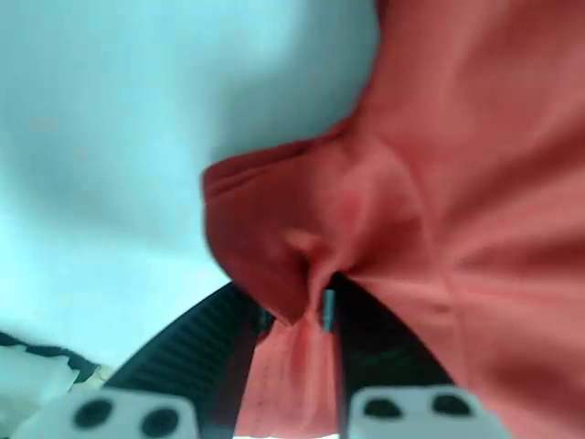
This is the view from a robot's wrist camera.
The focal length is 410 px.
I want the one farther from the camera, the spot at pixel (71, 102) or the spot at pixel (67, 422).
spot at pixel (71, 102)
I'd like to know how much farther the spot at pixel (58, 297) is than the spot at pixel (25, 166) from where the camera is. Report lengths in millimeters. Digits only.
27
From where this photo was taken, how far away is the spot at pixel (93, 77)? Report lengths in millimeters. Digits only.
84
